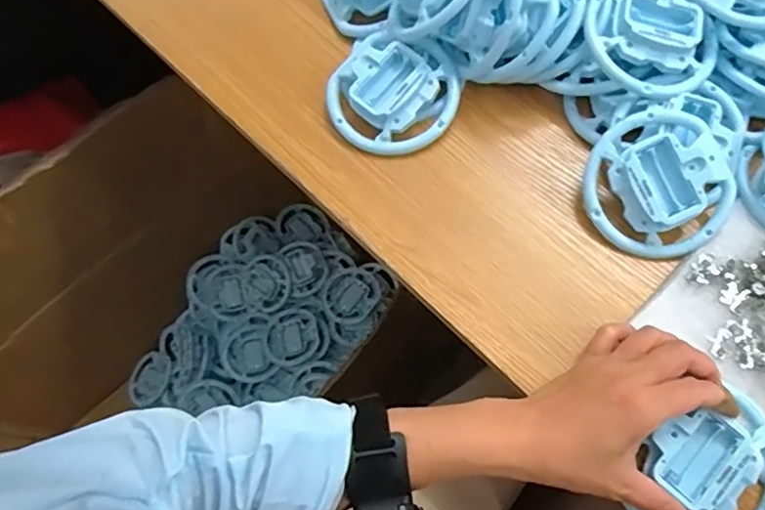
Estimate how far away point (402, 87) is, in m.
0.437
